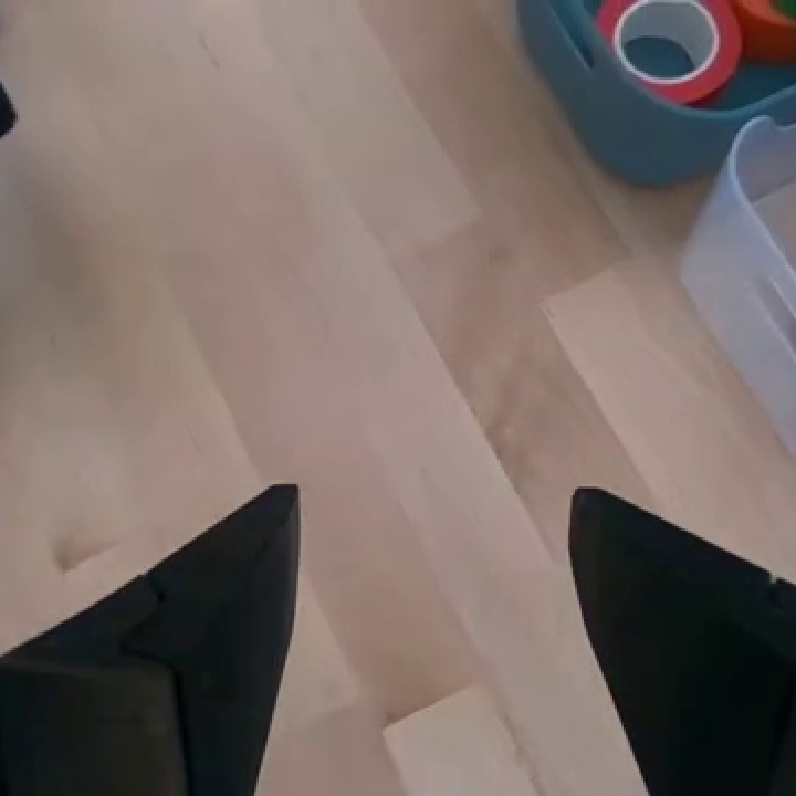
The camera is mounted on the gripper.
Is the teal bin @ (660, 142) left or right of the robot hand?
right

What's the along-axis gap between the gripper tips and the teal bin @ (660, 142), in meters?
0.185 meters

